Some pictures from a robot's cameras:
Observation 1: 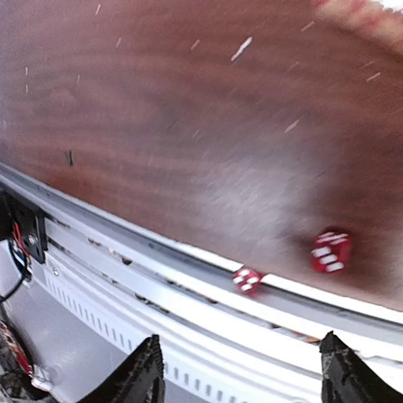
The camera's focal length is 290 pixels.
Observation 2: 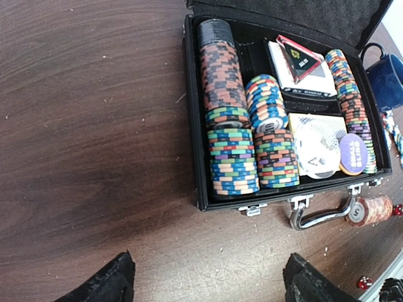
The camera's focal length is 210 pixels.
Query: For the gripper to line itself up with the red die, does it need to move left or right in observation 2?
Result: right
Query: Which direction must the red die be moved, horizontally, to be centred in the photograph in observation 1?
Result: left
